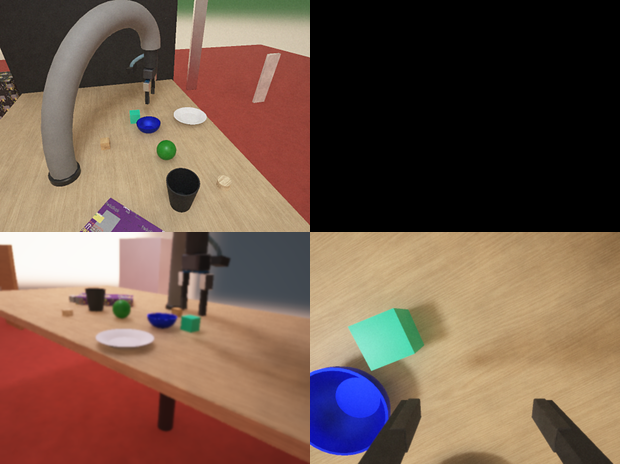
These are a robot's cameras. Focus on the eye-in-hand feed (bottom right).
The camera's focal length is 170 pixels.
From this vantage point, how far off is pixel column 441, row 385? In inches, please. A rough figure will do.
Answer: around 8 in
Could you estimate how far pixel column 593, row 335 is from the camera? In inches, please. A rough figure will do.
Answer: around 8 in
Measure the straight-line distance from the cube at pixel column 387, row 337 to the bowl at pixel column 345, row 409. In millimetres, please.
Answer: around 127 mm
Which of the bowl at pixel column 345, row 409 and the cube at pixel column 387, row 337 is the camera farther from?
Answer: the bowl
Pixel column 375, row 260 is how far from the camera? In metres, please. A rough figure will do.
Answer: around 0.18 m
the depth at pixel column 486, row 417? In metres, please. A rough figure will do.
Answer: around 0.22 m
